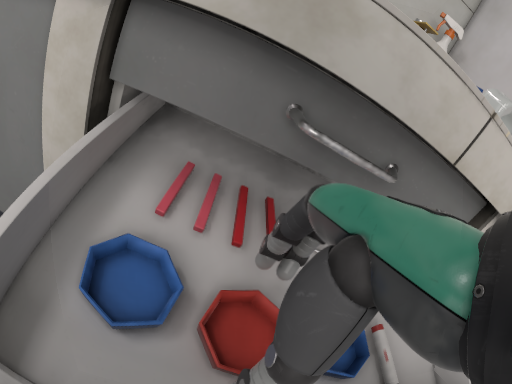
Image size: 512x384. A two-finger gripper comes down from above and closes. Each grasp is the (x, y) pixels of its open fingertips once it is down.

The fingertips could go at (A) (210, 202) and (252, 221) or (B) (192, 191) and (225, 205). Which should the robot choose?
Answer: B

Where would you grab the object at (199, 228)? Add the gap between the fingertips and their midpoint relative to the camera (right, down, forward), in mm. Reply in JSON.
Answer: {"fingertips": [[195, 196], [220, 207]], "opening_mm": 35, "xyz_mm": [-61, 12, 334]}

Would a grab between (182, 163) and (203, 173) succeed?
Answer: No

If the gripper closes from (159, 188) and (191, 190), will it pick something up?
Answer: Yes

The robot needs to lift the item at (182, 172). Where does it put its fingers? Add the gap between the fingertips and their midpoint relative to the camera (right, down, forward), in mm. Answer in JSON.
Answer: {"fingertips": [[163, 182], [188, 194]], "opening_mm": 35, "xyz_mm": [-101, -5, 323]}

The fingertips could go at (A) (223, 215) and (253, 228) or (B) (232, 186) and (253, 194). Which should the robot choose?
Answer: A

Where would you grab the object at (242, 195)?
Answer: [[227, 209], [251, 219]]

